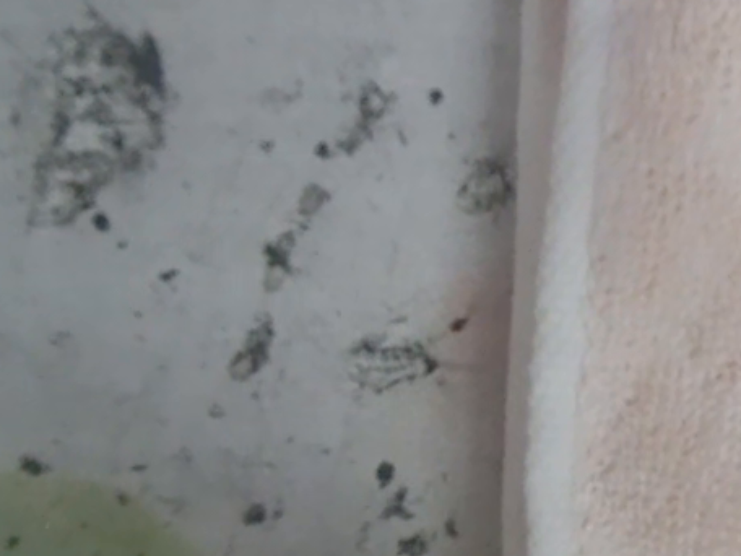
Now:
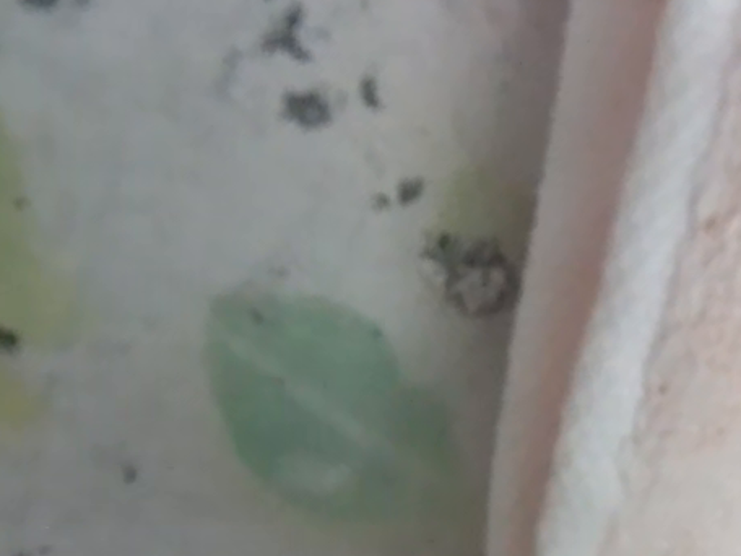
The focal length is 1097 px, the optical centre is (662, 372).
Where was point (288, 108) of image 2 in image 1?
[401, 548]
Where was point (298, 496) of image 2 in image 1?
out of view
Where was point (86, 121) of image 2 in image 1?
out of view
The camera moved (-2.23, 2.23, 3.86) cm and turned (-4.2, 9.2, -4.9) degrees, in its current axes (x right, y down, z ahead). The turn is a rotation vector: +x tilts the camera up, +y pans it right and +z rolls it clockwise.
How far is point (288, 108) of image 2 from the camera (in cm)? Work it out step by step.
Same point in image 1: (401, 548)
Lens distortion: small, but non-square pixels can throw off triangulation
Depth ≈ 7.3 cm
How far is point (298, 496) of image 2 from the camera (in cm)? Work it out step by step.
Same point in image 1: out of view, so can't triangulate
Depth ≈ 8.0 cm
